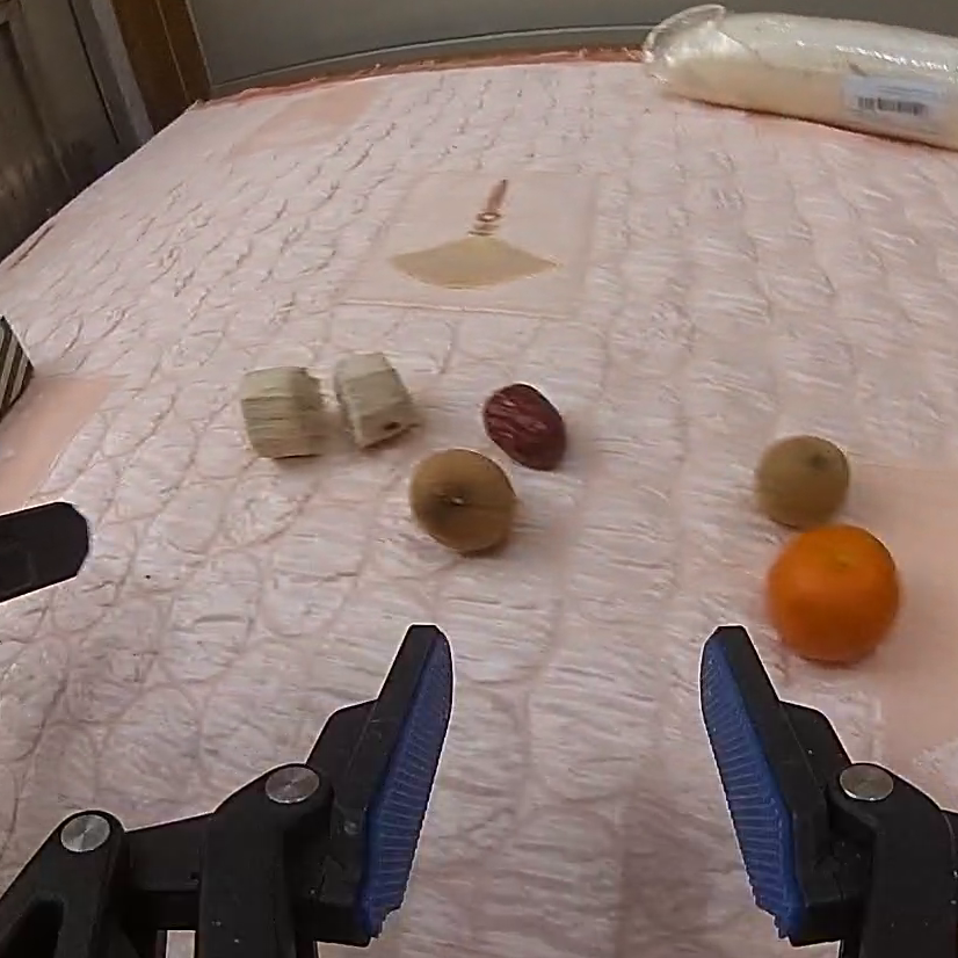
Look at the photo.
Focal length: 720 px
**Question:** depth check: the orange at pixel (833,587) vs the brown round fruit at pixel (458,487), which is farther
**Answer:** the brown round fruit

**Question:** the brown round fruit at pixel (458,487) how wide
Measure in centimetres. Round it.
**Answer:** around 3 centimetres

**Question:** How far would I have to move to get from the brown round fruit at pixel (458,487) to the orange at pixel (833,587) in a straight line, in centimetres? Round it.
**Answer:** around 9 centimetres

